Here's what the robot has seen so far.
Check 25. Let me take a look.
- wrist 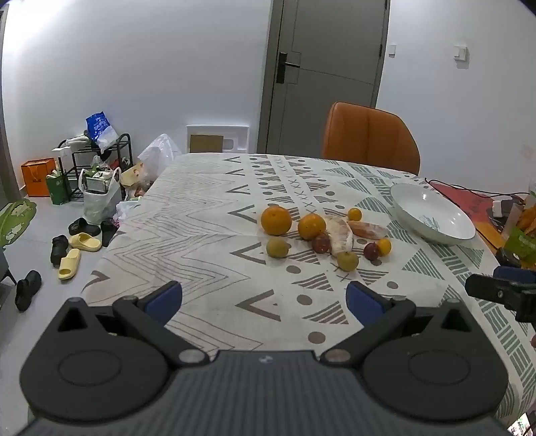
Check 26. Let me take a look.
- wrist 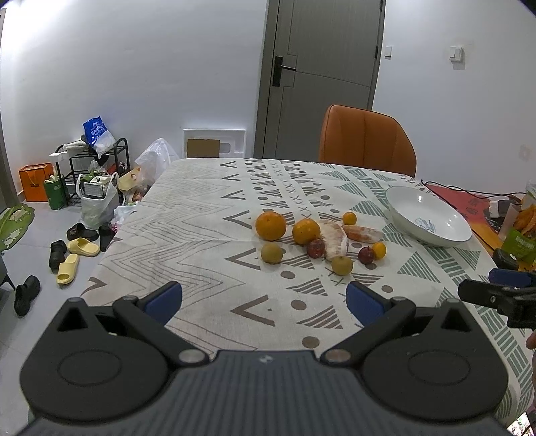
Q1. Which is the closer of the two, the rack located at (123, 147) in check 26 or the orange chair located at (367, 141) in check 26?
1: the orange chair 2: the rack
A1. 1

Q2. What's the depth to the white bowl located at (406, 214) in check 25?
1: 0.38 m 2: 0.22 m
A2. 1

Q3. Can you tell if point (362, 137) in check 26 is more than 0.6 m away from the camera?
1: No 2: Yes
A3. 2

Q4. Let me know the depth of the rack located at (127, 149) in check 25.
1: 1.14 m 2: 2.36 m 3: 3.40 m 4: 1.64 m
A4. 4

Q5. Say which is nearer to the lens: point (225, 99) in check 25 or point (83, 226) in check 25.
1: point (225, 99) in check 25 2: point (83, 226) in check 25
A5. 2

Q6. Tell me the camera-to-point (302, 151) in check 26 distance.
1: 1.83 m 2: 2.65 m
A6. 1

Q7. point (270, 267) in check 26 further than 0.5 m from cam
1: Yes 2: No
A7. 2

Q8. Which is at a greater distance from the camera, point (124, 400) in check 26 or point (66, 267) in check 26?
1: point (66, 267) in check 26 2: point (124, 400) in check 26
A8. 1

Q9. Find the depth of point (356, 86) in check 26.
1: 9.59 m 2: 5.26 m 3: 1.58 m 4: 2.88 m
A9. 3

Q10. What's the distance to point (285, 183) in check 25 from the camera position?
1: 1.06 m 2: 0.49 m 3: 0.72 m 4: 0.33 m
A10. 2

